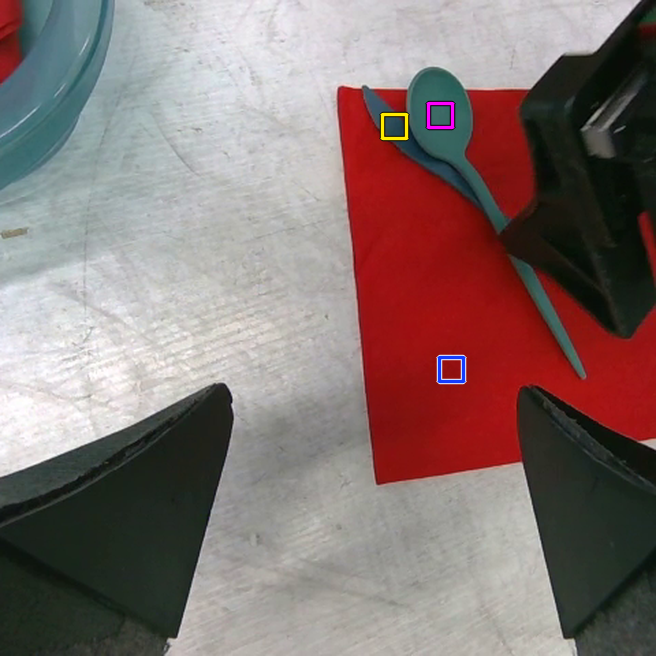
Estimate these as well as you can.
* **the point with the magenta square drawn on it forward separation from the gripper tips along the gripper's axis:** 182mm
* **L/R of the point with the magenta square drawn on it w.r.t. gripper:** Right
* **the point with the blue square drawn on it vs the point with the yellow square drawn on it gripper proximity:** The point with the blue square drawn on it
